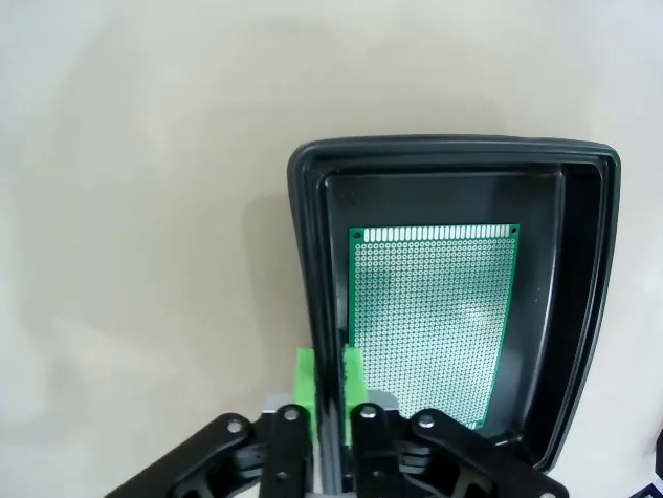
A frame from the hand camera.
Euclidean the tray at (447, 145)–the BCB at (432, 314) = 0.08 meters
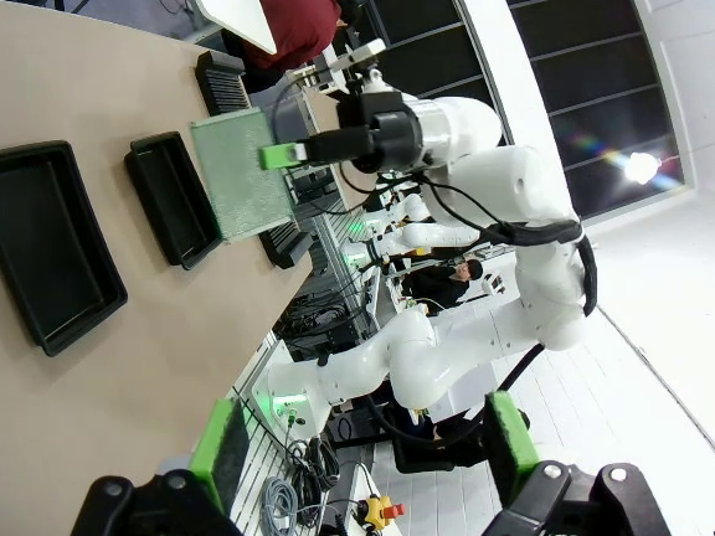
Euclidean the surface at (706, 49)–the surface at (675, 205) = 1.97 meters
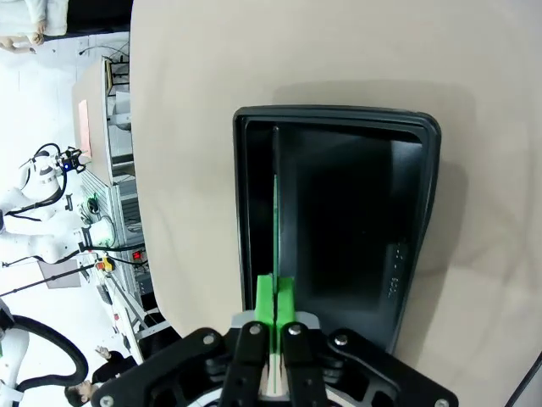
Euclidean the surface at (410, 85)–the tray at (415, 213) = 0.07 meters
